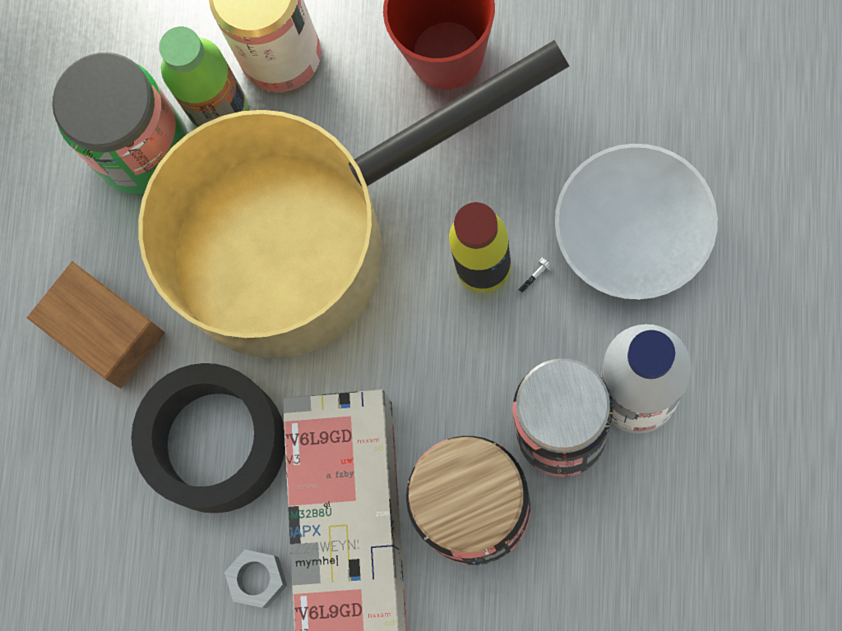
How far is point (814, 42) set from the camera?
120.6 centimetres

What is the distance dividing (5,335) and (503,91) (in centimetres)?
43.6

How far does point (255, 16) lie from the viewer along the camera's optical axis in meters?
1.118

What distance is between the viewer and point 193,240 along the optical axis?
3.970ft

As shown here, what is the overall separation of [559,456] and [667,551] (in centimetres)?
15.6

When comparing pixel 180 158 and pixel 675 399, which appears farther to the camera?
pixel 180 158

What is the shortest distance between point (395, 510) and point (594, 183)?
290 mm

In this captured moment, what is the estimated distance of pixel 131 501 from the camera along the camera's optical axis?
1175 mm

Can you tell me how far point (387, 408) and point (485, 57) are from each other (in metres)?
0.298

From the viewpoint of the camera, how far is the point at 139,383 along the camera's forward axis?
3.916 feet

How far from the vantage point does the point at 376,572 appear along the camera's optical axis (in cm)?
108.4

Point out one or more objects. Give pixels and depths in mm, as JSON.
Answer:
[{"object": "cup", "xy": [441, 37], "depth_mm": 1228}]

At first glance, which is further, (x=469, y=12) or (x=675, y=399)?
(x=469, y=12)

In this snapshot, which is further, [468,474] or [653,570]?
[653,570]

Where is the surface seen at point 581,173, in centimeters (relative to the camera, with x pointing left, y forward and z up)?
(-12.1, 116.5, 10.7)

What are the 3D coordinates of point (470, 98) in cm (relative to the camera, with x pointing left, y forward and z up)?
(-3.5, 110.1, 15.5)

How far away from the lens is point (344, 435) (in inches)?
43.55

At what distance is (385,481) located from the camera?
109.7cm
